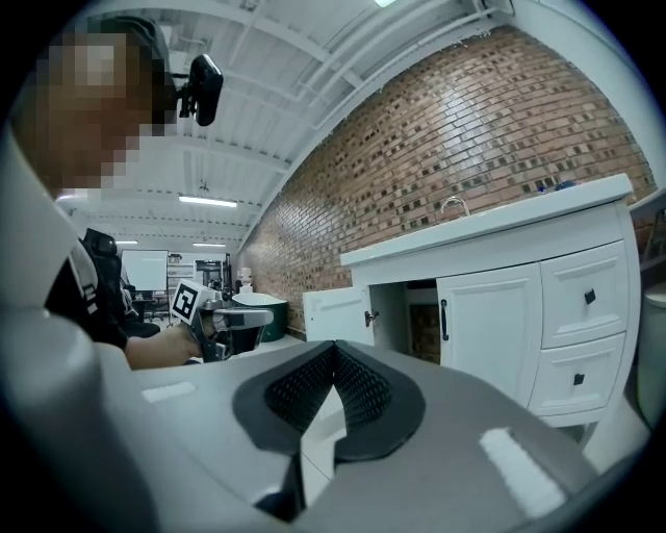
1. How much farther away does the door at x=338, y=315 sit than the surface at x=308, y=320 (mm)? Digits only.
72
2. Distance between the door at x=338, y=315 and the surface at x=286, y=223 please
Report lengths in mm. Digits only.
2159
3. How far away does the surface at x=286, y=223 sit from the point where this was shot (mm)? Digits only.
2361
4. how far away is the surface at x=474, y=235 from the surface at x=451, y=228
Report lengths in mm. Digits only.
66
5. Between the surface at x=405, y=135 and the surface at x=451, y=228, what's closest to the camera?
surface at x=451, y=228
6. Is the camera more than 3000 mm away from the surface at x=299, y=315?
no
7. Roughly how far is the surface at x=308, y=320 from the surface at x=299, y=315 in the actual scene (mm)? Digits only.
1760
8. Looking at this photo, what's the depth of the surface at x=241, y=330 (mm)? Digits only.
262
